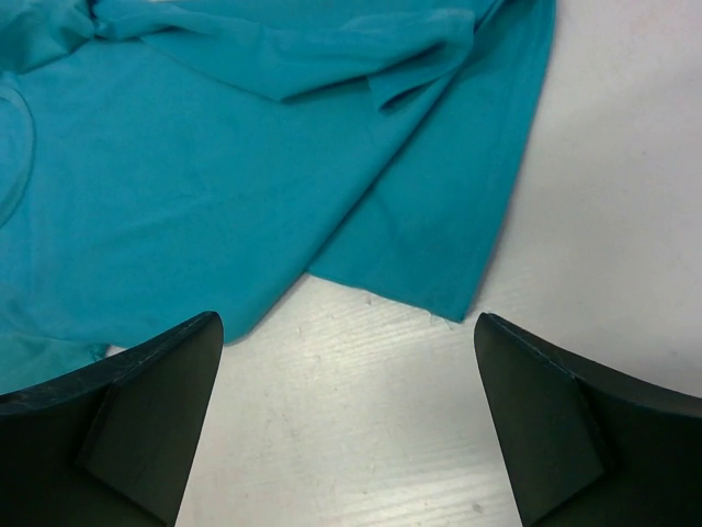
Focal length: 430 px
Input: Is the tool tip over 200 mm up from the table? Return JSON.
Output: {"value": false}
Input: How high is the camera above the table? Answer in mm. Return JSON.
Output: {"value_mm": 263}
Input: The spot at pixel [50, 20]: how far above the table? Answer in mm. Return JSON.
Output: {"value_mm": 21}
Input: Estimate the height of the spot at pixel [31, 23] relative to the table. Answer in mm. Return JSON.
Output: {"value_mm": 19}
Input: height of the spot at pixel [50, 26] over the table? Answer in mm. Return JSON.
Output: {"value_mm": 18}
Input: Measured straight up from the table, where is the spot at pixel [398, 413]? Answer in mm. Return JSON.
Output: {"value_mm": 0}
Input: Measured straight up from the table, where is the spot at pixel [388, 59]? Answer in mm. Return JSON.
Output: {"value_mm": 16}
